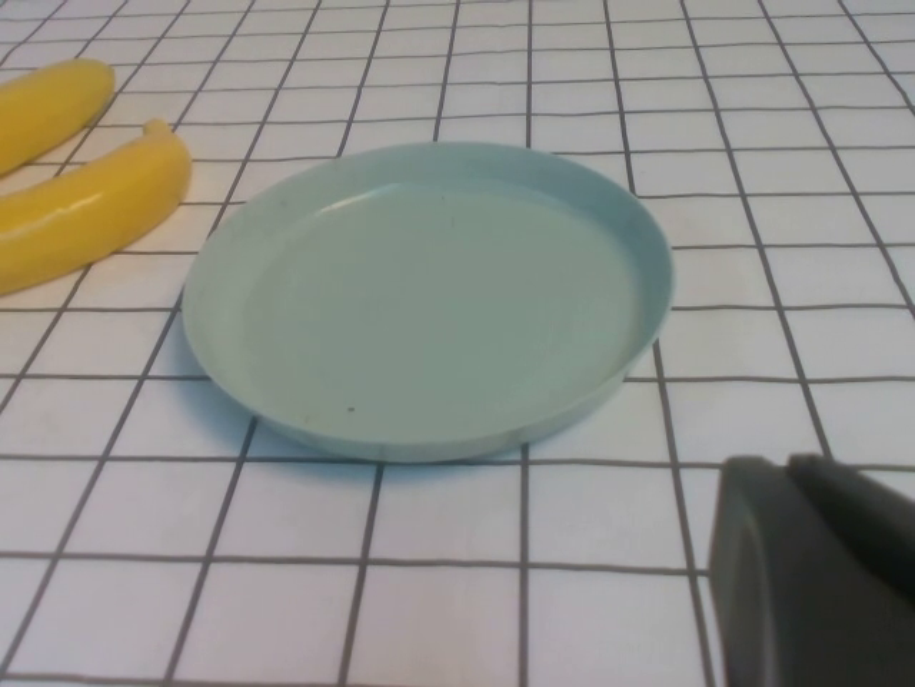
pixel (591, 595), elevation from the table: 0.0 centimeters
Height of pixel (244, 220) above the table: 2.1 centimeters
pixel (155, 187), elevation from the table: 2.2 centimeters
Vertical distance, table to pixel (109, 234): 1.7 centimeters
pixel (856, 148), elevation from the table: 0.0 centimeters
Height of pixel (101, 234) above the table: 1.9 centimeters
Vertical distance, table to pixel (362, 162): 2.0 centimeters
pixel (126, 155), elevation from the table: 3.4 centimeters
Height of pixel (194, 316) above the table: 1.8 centimeters
